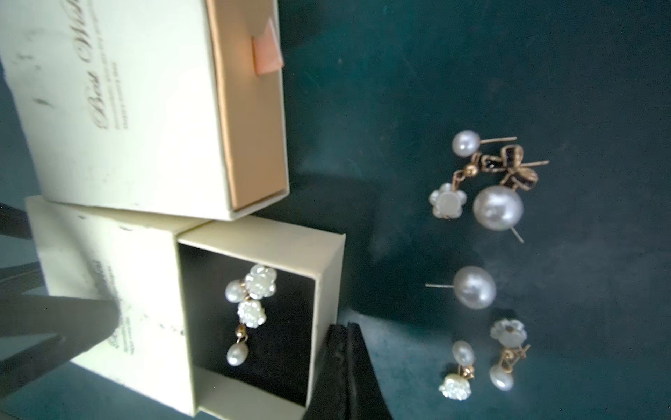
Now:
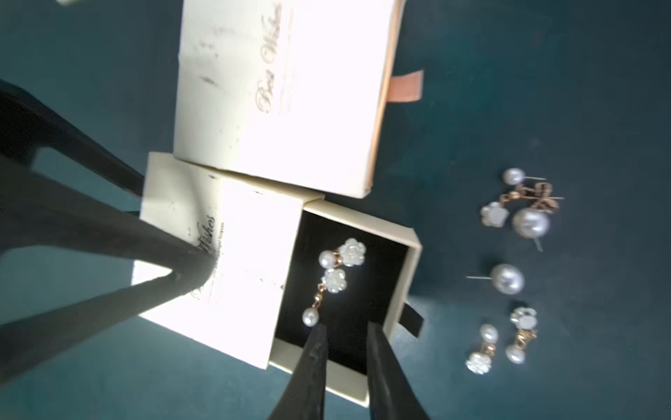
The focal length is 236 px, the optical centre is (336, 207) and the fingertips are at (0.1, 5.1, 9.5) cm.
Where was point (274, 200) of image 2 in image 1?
[144, 236]
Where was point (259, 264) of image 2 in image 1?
[153, 308]
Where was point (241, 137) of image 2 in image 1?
[93, 165]
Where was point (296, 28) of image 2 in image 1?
[98, 2]
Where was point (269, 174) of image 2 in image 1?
[134, 205]
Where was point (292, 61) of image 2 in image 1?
[109, 51]
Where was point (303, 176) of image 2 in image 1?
[167, 203]
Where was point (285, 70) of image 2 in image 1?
[105, 68]
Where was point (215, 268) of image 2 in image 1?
[120, 315]
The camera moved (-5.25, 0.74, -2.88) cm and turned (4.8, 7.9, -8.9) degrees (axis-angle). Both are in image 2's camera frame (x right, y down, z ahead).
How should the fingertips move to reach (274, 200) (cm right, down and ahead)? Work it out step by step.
In image 1: (144, 236)
Lens distortion: small
Without the rotation = (144, 236) rotated by (-4.8, -7.9, 8.9) degrees = (76, 224)
Disparity in x = 76 - 274 = -198 px
Pixels from centre = 76 - 336 = -260 px
Depth = (focal length * move right - pixels from centre * move ahead) / disparity = (236 * (-5.25) - (-260) * (-2.88)) / (-198) = (-1239 - 748.8) / (-198) = -1987.8 / (-198) = 10.0 cm
Right of the camera = (x - centre x) * depth / focal length = (274 - 336) * 10.0 / 236 = -2.6 cm
Down from the camera = (y - centre y) * depth / focal length = (200 - 207) * 10.0 / 236 = -0.3 cm
Offset = (right, down, depth) - fingertips = (-2.6, -0.3, 10.0) - (0.1, 5.1, 9.5) = (-2.7, -5.4, 0.5) cm
Between the fingers? no
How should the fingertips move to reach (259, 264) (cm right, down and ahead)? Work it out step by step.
In image 1: (153, 308)
Lens distortion: small
Without the rotation = (153, 308) rotated by (-4.8, -7.9, 8.9) degrees = (67, 310)
Disparity in x = 67 - 259 = -192 px
Pixels from centre = 67 - 336 = -269 px
Depth = (focal length * move right - pixels from centre * move ahead) / disparity = (236 * (-5.25) - (-269) * (-2.88)) / (-192) = (-1239 - 774.72) / (-192) = -2013.72 / (-192) = 10.5 cm
Right of the camera ~ -3.5 cm
Down from the camera ~ 2.3 cm
Offset = (right, down, depth) - fingertips = (-3.5, 2.3, 10.5) - (0.1, 5.1, 9.5) = (-3.6, -2.8, 1.0) cm
Between the fingers? no
